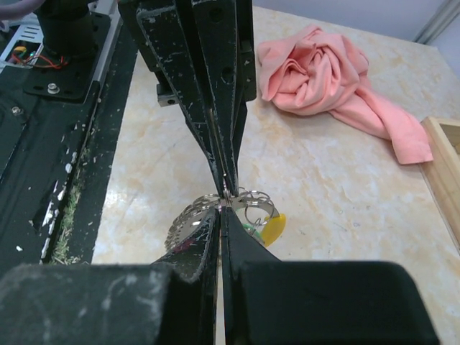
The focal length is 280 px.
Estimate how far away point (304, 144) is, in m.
0.42
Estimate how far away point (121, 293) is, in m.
0.03
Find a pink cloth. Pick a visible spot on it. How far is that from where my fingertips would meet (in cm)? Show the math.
Where the fingertips would meet: pixel (222, 213), depth ≈ 14.9 cm
Pink cloth: pixel (313, 72), depth ≈ 40.6 cm
Ahead = object depth − fingertip depth = 40.6 − 14.9 = 25.7 cm
Right of the fingertips ≈ 12.5 cm
Down from the fingertips ≈ -16.9 cm
Distance = √(ahead² + right² + down²) = √(25.7² + 12.5² + (-16.9)²) = 33.2 cm
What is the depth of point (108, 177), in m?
0.34
